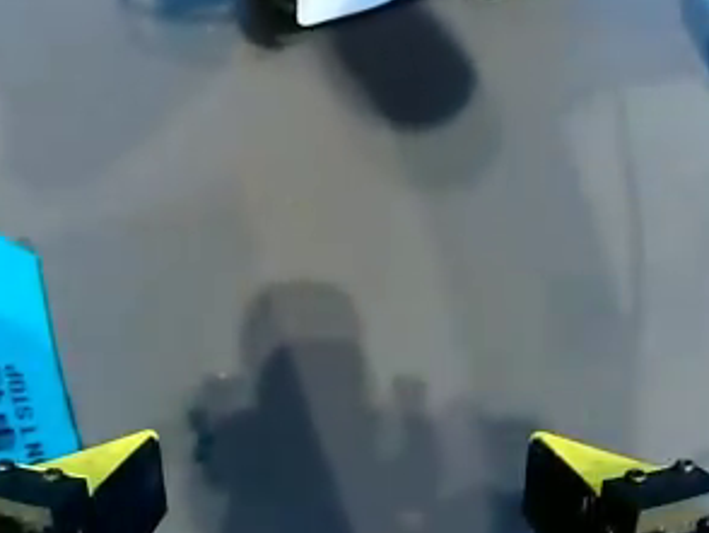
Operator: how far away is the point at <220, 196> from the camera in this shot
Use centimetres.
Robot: About 30.5 cm from the camera.
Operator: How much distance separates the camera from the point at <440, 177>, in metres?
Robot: The camera is 0.319 m from the point at <440, 177>.
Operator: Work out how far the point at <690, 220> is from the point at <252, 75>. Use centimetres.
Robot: Estimated: 34.2 cm.
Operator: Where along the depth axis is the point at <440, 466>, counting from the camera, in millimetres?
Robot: The point at <440, 466> sits about 283 mm away.
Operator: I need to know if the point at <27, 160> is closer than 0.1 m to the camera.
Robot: no
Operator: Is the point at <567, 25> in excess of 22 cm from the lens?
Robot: yes
